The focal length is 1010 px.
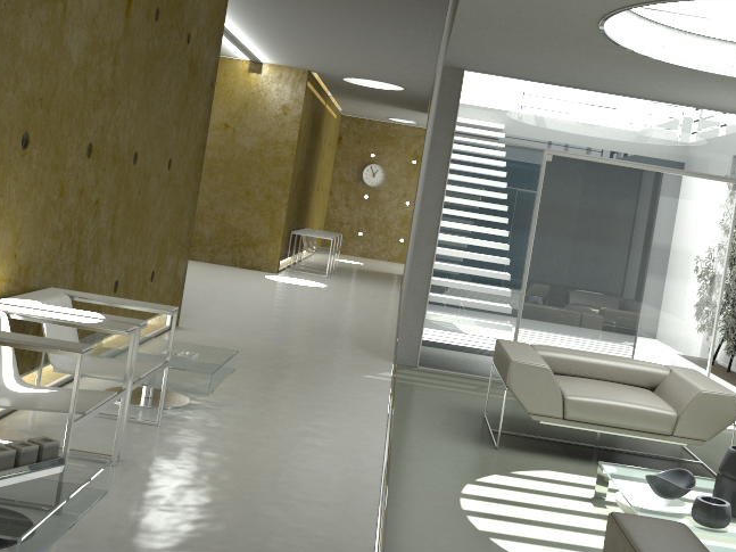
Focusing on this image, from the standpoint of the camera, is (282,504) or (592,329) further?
(592,329)

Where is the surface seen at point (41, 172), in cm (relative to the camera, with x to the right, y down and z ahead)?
(-170, -54, 534)

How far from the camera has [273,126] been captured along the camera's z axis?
52.9 feet

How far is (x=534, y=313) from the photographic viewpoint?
29.5 feet

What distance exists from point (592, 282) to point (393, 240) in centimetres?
1526

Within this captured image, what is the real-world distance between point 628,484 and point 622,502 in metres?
0.16

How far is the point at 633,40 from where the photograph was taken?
21.8ft

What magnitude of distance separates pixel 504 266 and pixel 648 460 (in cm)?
274

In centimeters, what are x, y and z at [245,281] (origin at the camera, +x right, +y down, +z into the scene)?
(-172, 7, 1430)

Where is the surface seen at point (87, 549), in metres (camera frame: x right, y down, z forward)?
(-1.03, 1.00, 3.81)

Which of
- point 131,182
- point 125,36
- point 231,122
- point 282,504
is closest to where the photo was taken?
point 282,504

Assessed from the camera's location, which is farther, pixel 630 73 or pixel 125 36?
pixel 630 73

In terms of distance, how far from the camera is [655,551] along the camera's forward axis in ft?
9.30

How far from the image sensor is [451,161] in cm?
897

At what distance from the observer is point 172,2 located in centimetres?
730

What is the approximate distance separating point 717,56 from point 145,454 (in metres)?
4.70

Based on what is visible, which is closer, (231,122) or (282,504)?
(282,504)

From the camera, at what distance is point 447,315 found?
907 centimetres

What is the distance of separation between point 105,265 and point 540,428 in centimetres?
321

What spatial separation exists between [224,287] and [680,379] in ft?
24.9

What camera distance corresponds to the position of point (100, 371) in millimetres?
5150

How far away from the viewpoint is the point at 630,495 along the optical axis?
4908mm

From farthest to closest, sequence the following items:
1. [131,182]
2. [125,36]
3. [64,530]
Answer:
1. [131,182]
2. [125,36]
3. [64,530]
